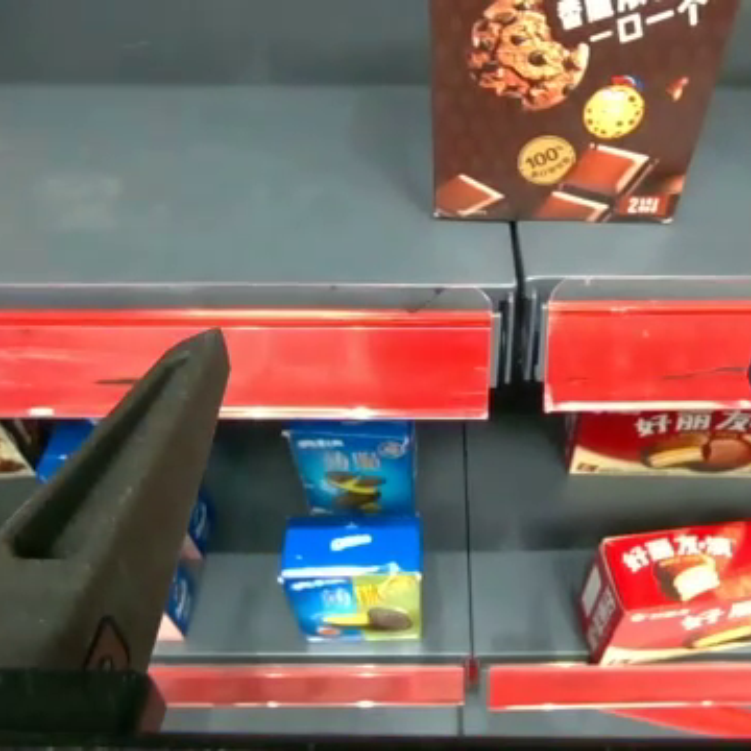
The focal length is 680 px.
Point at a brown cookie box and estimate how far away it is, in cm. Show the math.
Position in the image: (574, 105)
Edge pixels: (432, 111), (706, 111)
Size in the image = 706 − 432 = 274 px
True size ≈ 8.8 cm
Depth = focal length × true size ÷ size in the image = 680 × 8.8 ÷ 274 = 21.8 cm
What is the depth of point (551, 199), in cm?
24.9
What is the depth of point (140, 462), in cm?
8.9
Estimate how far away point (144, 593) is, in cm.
8.7
